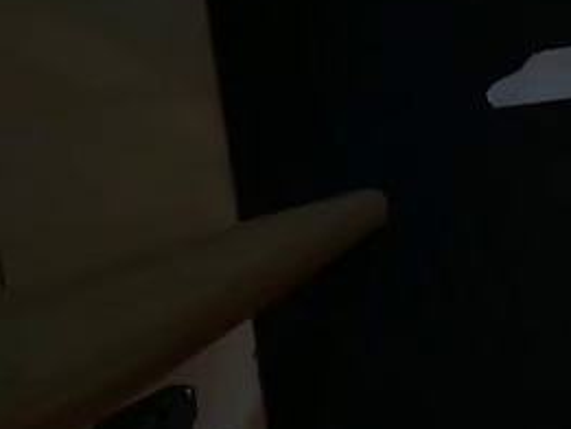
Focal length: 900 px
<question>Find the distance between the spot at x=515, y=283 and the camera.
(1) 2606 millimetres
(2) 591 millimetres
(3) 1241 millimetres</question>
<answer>(2)</answer>
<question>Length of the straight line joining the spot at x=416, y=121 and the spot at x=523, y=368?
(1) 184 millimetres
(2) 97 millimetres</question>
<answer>(1)</answer>
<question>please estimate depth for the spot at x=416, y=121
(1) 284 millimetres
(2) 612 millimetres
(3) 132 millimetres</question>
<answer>(2)</answer>
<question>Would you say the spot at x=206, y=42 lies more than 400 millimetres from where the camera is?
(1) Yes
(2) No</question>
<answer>(1)</answer>
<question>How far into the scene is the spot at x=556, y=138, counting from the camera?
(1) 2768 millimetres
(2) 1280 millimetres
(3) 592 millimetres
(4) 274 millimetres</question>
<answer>(3)</answer>
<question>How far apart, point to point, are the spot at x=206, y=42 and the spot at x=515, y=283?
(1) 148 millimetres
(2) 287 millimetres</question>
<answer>(2)</answer>
